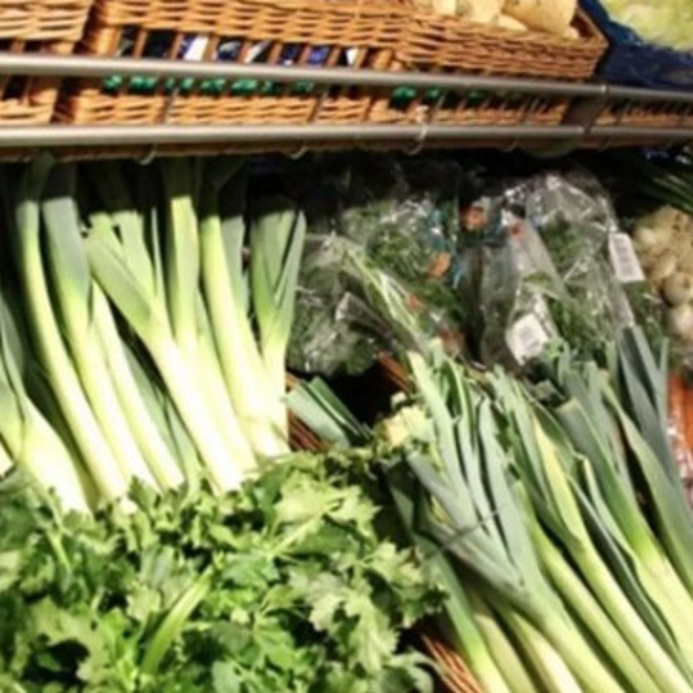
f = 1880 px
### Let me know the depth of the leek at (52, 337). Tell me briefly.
6.7 feet, roughly.

